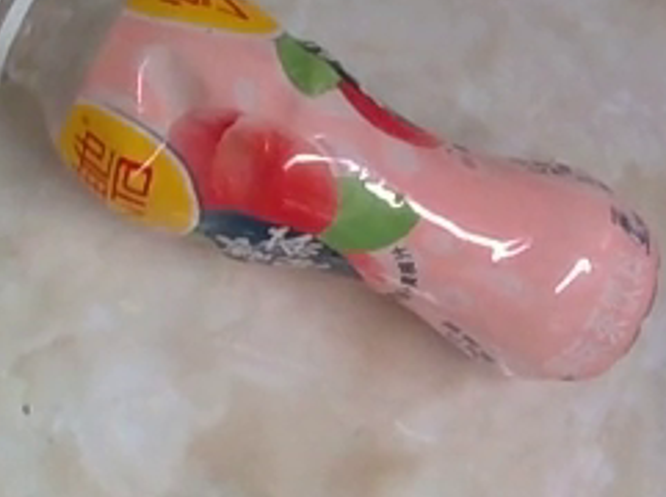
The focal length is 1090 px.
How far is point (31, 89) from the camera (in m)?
0.284
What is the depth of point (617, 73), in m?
0.448
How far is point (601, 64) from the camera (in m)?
0.445
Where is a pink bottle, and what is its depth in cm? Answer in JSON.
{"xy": [205, 120], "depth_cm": 27.1}
